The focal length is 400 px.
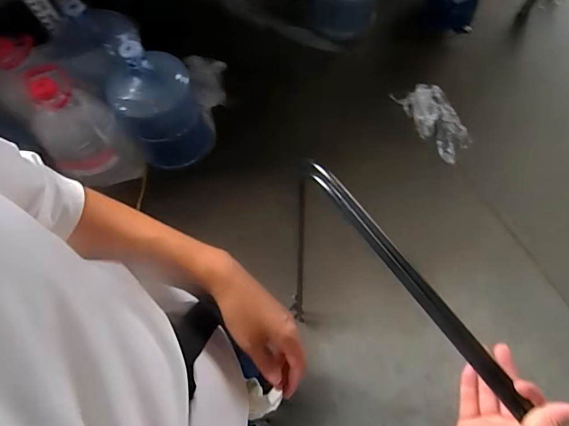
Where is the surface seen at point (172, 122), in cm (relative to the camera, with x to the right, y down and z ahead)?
(-37.0, -29.9, 132.1)

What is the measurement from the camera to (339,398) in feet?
3.915

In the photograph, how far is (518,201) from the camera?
5.557 ft

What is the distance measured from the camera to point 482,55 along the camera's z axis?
72.32 inches

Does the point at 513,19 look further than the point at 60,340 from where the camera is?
Yes

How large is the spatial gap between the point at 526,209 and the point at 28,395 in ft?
6.165

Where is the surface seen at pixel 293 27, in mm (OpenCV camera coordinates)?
(40, -800, 1729)

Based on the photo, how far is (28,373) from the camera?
15.5 cm

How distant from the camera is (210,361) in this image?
349 millimetres

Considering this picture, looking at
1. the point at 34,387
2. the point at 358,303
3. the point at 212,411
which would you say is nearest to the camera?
the point at 34,387

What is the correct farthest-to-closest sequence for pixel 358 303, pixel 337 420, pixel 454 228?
pixel 454 228
pixel 358 303
pixel 337 420

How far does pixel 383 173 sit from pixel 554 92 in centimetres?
91.2

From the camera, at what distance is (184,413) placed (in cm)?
28.4

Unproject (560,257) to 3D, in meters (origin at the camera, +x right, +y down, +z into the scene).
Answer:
(1.080, 0.174, 1.540)

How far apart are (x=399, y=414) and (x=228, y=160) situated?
1.122m

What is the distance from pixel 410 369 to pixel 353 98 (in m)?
1.058

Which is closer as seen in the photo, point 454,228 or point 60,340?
point 60,340

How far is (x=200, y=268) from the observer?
358mm

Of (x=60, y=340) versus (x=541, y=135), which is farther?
(x=541, y=135)

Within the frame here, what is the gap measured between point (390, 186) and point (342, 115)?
35.3 centimetres

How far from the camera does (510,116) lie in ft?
5.972

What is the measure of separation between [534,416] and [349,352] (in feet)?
3.199

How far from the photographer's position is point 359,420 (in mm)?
1149
